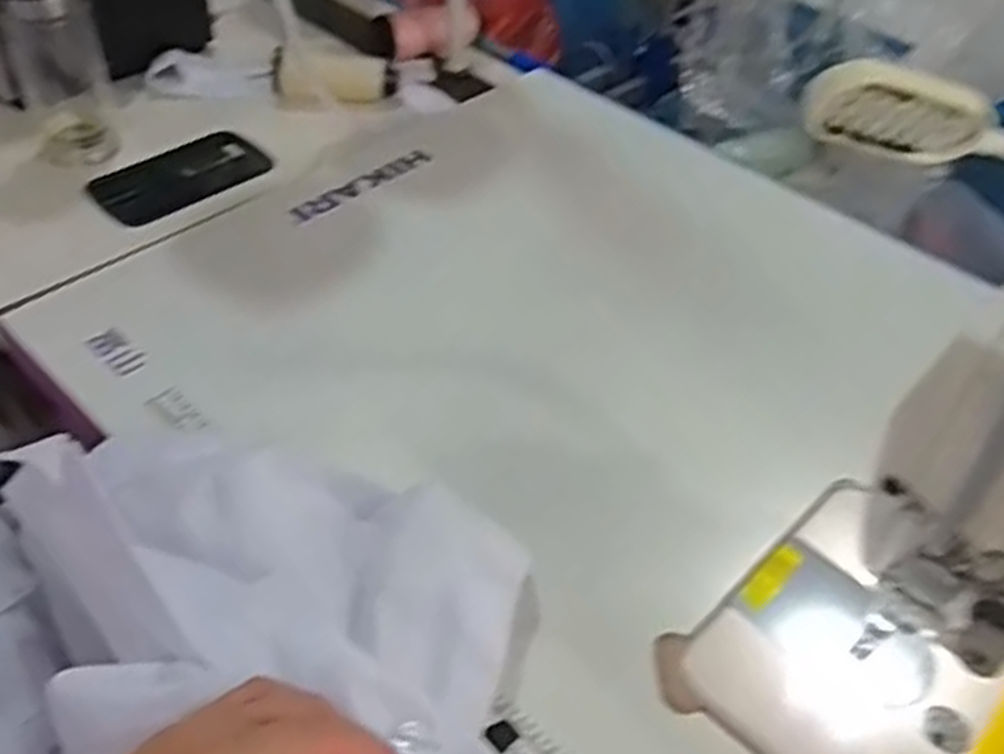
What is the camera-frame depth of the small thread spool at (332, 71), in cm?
86.4
